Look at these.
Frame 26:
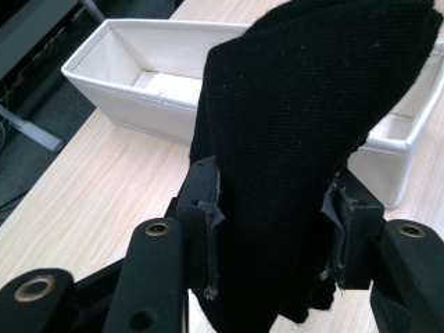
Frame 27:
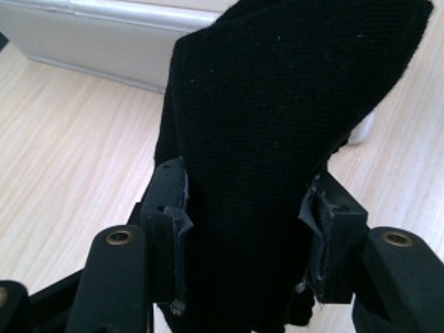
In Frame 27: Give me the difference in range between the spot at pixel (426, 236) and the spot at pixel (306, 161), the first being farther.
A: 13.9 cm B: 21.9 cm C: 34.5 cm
A

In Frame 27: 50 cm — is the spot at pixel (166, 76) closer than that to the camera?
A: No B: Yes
B

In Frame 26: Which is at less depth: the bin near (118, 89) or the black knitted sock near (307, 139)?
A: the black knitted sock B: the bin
A

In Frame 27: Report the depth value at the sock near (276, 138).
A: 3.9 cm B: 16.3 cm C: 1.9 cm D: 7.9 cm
D

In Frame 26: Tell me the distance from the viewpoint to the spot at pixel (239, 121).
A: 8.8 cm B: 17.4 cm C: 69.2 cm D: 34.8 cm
A

